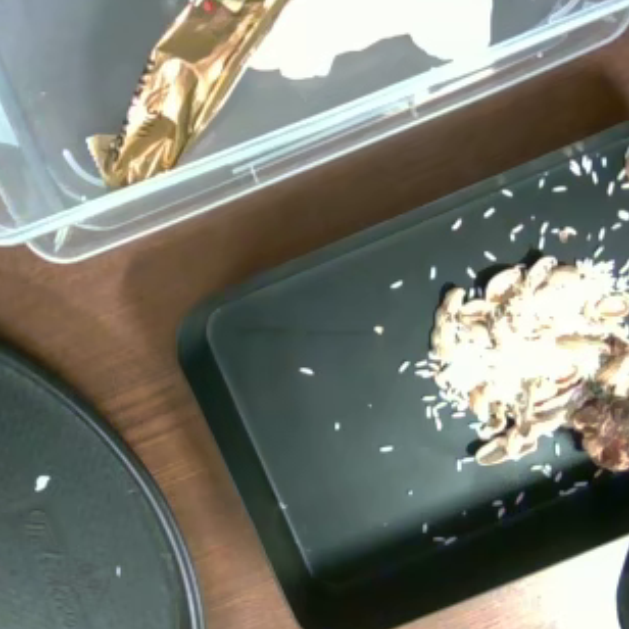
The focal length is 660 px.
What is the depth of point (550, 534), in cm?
34.1
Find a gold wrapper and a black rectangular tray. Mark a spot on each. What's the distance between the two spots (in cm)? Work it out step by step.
Gold wrapper: pixel (205, 50), depth ≈ 28.3 cm
Black rectangular tray: pixel (399, 529), depth ≈ 35.7 cm
Gap across the image ≈ 24.7 cm
Depth gap = 35.7 - 28.3 = 7.4 cm
Straight-line distance = sqrt(gap across the image^2 + depth gap^2) = sqrt(24.7^2 + 7.4^2) = 25.8 cm
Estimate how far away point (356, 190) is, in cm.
33.5
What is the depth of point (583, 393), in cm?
34.3
